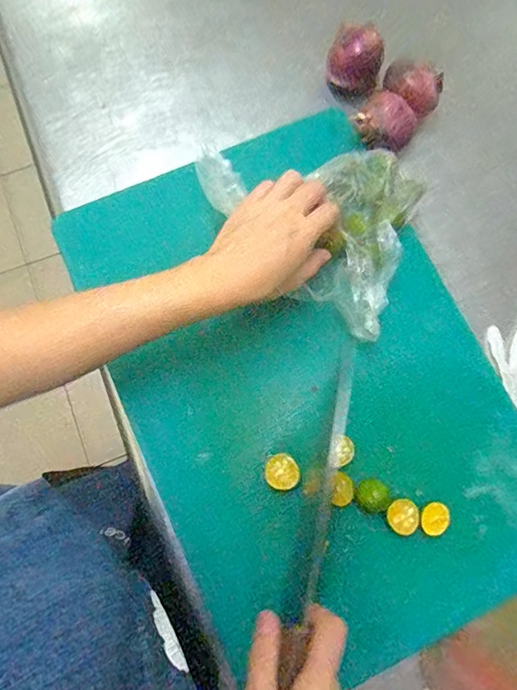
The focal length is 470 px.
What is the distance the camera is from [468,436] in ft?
1.279

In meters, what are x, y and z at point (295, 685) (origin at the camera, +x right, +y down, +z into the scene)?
(0.020, 0.184, 0.252)

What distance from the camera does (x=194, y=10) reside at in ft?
1.639

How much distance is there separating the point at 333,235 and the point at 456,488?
232 millimetres

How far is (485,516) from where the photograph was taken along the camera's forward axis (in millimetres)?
371

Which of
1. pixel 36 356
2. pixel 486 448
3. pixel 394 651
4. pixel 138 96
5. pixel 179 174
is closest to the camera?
pixel 36 356

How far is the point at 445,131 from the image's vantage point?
1.574 ft

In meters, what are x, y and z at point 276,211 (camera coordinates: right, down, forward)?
(0.013, -0.094, 0.330)

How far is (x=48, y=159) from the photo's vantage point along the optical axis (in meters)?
0.461

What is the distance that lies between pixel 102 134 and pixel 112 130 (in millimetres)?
11

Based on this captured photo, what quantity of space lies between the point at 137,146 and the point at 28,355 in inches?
10.96

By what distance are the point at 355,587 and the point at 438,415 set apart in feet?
0.499

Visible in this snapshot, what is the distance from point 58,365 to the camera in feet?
0.940

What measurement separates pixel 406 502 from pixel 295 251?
0.699 ft

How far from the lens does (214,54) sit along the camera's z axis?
48.8 centimetres

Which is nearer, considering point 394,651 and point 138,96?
point 394,651

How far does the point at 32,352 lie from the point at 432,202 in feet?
1.260

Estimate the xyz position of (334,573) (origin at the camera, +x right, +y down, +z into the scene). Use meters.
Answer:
(0.058, 0.173, 0.353)

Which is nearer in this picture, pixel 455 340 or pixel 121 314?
pixel 121 314

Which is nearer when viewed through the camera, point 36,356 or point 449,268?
point 36,356

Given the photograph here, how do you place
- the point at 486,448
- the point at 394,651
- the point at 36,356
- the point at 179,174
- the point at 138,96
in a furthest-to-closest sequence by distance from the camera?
the point at 138,96, the point at 179,174, the point at 486,448, the point at 394,651, the point at 36,356

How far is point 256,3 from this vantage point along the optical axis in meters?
0.514

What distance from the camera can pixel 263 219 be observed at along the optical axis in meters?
0.326
